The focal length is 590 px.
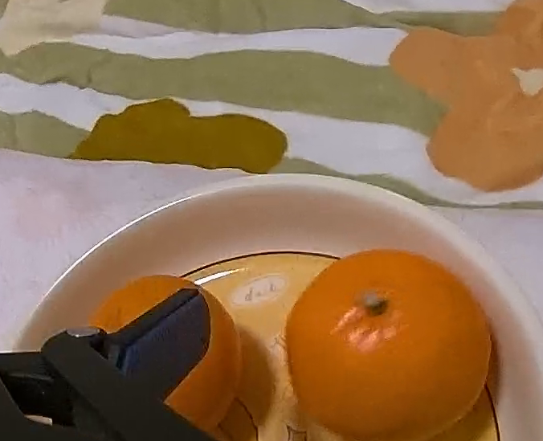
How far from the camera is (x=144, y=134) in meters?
0.622

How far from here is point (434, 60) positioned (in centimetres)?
55.3

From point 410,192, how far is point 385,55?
170mm

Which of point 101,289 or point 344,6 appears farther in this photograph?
point 344,6

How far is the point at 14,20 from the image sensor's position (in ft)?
2.855

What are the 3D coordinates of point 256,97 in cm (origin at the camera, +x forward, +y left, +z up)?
(59.7, 1.6, 12.3)

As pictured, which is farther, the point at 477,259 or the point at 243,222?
the point at 243,222

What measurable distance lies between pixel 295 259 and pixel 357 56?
0.394m

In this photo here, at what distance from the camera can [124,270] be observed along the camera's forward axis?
9.39 inches

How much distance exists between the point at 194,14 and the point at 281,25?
131 mm

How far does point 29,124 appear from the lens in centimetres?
71.6

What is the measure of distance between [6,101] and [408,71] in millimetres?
552

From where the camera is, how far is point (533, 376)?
0.520 feet

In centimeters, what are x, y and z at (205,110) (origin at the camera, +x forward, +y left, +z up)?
(61.4, 7.0, 11.2)

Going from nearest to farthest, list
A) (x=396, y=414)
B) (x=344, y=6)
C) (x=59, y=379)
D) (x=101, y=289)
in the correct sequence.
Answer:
(x=59, y=379) → (x=396, y=414) → (x=101, y=289) → (x=344, y=6)

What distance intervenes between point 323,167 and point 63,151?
32.1 cm

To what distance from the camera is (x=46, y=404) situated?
9.2 centimetres

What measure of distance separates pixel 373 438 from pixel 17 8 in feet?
3.120

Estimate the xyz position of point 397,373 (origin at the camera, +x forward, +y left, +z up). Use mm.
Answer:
(153, -32, -41)

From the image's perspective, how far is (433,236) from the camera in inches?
7.74

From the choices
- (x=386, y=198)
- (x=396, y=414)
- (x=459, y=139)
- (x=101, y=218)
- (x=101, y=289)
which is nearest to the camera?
(x=396, y=414)

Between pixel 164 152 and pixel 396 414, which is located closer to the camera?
pixel 396 414

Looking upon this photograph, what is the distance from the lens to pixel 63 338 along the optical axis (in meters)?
0.096
